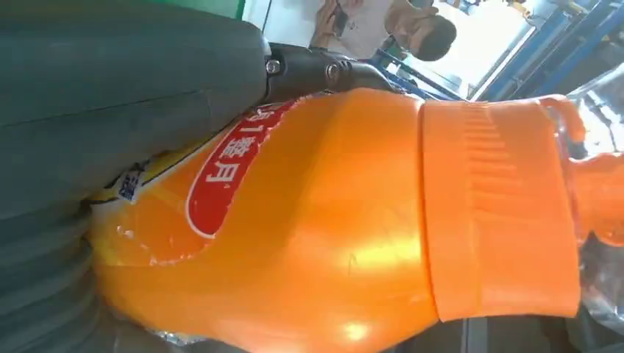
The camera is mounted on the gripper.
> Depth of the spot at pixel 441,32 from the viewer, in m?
1.162 m
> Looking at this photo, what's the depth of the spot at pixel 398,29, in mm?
1275 mm
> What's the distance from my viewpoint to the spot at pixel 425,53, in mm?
1224 mm
